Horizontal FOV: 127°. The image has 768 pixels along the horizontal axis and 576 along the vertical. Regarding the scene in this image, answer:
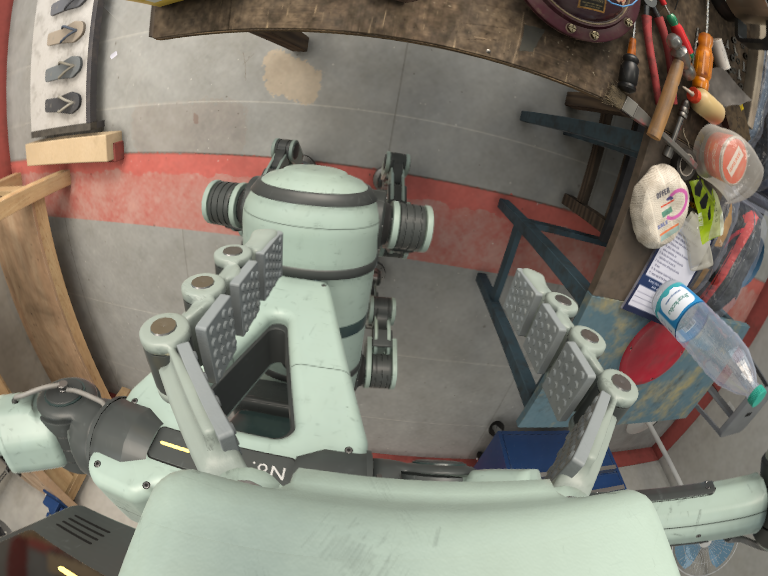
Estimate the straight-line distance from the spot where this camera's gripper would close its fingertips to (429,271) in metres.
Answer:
1.113

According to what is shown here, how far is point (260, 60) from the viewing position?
87.7 centimetres

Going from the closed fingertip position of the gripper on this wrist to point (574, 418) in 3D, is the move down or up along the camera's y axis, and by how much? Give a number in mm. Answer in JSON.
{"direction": "down", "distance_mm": 49}

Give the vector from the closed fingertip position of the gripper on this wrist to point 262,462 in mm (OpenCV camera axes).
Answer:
(-119, 166, 128)

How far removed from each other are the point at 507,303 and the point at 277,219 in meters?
0.448

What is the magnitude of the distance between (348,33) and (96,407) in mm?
519

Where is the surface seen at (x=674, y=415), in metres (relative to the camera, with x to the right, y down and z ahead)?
(0.872, 0.383, 0.730)

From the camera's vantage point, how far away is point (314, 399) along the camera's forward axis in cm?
35.7

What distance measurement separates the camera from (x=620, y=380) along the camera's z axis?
0.087 meters

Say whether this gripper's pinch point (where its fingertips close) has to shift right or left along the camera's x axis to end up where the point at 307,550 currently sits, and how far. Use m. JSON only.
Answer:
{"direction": "left", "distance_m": 0.016}

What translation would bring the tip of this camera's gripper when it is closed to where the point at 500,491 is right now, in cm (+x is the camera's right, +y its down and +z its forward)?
(1.2, 3.8, -10.3)

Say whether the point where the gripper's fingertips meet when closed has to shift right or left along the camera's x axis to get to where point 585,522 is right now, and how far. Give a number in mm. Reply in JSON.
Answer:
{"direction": "right", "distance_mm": 23}

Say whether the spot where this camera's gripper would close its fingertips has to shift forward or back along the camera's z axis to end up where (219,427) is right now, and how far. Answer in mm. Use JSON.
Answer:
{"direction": "back", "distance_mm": 90}

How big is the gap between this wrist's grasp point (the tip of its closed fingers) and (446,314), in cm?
122.4

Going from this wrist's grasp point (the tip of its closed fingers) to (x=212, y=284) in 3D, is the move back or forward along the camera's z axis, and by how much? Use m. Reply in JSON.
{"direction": "back", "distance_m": 0.050}

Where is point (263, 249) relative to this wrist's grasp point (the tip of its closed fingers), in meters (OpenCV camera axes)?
(-0.053, -0.010, -0.022)

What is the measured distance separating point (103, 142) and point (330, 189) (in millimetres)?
1065

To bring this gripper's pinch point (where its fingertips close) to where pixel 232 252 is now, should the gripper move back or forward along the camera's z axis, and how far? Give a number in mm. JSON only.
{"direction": "back", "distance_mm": 31}

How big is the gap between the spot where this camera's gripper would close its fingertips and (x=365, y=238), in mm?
432

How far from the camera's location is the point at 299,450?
299mm
